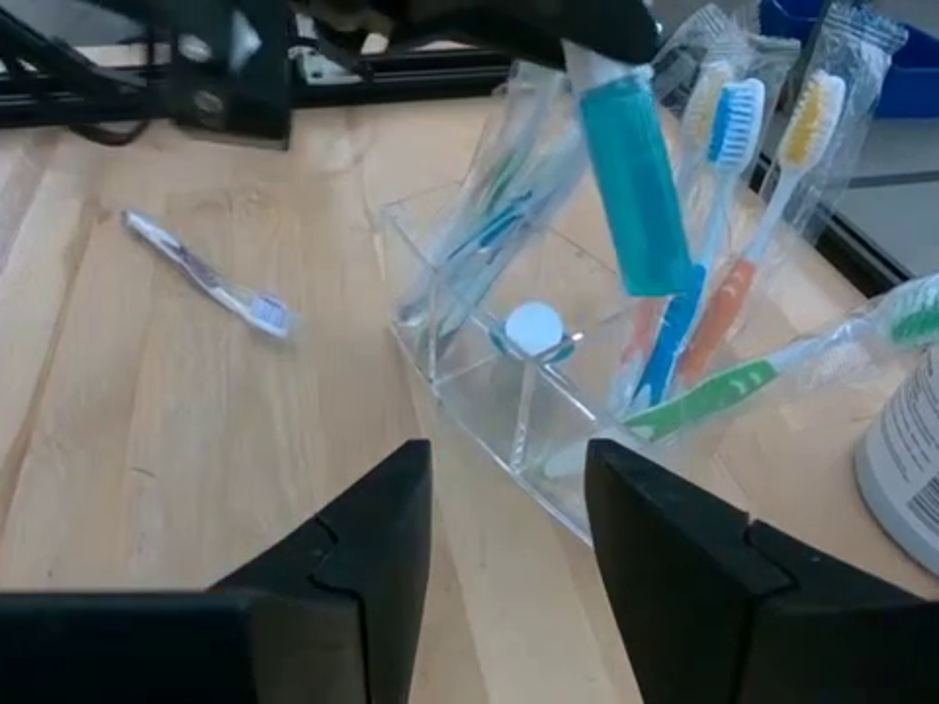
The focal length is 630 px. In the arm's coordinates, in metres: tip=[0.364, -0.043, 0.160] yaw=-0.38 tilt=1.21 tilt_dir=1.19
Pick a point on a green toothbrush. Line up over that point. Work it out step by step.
Green toothbrush: at (938, 304)
Spot straight below the gripper: below the image
Offset right in the image ≈ 0.108 m
Offset up in the image ≈ 0.053 m
Image right, in the arm's axes = (cos(yaw), sin(yaw)) = (cos(-0.38), sin(-0.38)) = (0.929, -0.371)
Image up, in the arm's axes = (-sin(yaw), cos(yaw)) = (0.371, 0.929)
Move = offset right * image right + offset up * image up = 0.108 * (0.929, -0.371) + 0.053 * (0.371, 0.929) = (0.120, 0.009) m
Goal = tip + move = (0.364, -0.043) + (0.120, 0.009) = (0.484, -0.034) m
Distance to move = sqrt(0.120^2 + 0.009^2) = 0.120 m
Lined up before moving (within 0.02 m)? 0.120 >= 0.02, so no
